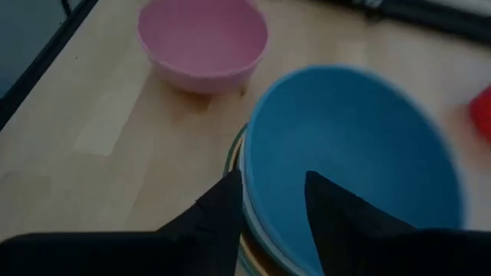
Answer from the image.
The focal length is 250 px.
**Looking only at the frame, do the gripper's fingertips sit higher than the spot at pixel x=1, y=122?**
no

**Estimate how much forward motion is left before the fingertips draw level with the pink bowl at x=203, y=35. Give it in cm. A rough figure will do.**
~27 cm

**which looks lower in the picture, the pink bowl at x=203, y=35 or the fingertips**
the fingertips

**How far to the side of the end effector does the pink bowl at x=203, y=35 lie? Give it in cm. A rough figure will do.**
7 cm to the left

